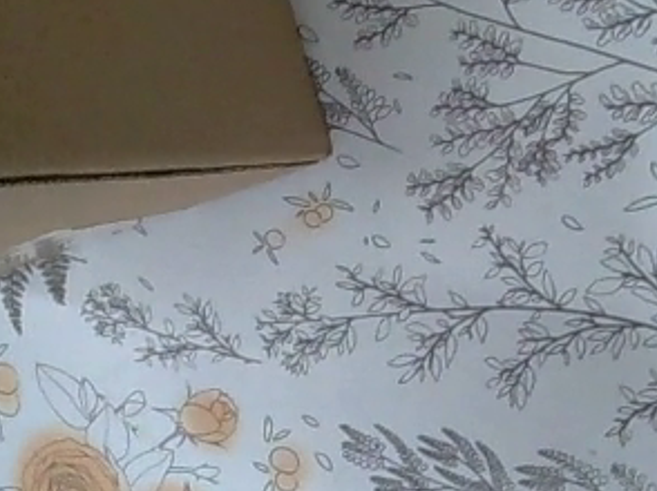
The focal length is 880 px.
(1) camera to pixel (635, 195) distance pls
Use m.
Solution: Estimated at 0.219 meters.
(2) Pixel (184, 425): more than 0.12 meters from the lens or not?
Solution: Yes
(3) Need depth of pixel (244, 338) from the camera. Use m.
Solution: 0.254 meters from the camera.
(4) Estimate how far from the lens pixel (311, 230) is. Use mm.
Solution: About 245 millimeters from the camera.
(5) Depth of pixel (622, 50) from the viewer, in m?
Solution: 0.216 meters from the camera.
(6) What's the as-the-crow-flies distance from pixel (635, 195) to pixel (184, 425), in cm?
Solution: That's roughly 14.4 centimeters.
